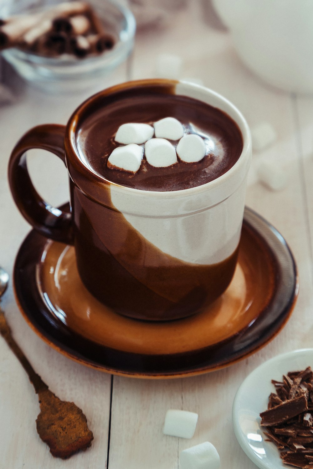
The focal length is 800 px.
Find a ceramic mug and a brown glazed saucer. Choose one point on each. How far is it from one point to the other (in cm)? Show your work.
Ceramic mug: pixel (140, 222), depth ≈ 36.5 cm
Brown glazed saucer: pixel (166, 339), depth ≈ 40.7 cm
Offset in the image plane ≈ 6.1 cm
Depth offset = 40.7 - 36.5 = 4.2 cm
Straight-line distance = √(offset in the image plane² + depth offset²) = √(6.1² + 4.2²) = 7.4 cm
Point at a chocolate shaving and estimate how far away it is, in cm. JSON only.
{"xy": [284, 411], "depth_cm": 37.2}
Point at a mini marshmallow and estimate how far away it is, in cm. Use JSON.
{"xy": [134, 133], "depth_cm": 38.6}
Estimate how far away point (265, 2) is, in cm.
55.4
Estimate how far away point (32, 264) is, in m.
0.442
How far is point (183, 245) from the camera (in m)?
0.375
